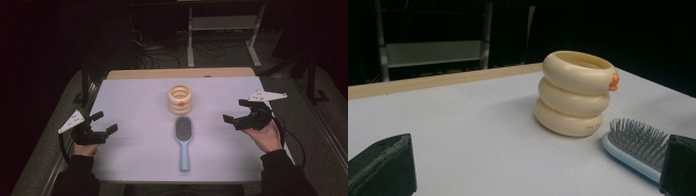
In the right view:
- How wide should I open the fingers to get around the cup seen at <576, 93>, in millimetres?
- Approximately 98 millimetres
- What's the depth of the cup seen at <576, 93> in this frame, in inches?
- Approximately 12.7 inches
